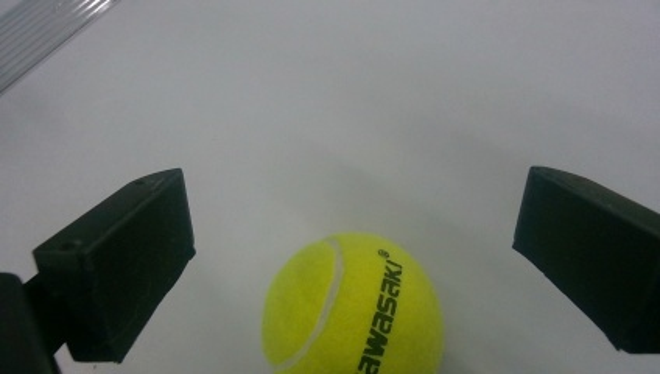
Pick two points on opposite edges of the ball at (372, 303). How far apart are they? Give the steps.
Actual size ≈ 6.0 cm
Endpoints: (265, 303), (438, 303)
Size in the image = 438 - 265 = 173 px
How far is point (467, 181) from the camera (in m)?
0.178
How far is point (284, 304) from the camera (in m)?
0.110
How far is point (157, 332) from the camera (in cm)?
17.1
